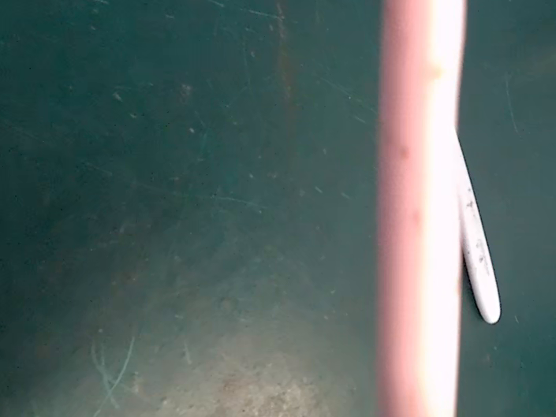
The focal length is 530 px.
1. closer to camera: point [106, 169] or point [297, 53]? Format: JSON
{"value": "point [106, 169]"}
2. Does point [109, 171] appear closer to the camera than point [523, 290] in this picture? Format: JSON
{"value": true}
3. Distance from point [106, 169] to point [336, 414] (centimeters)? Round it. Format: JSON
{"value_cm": 12}
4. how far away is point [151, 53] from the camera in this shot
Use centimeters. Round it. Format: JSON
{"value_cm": 20}
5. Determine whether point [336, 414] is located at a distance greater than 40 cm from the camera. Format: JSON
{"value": false}
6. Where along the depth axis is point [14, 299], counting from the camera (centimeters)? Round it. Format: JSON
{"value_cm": 18}
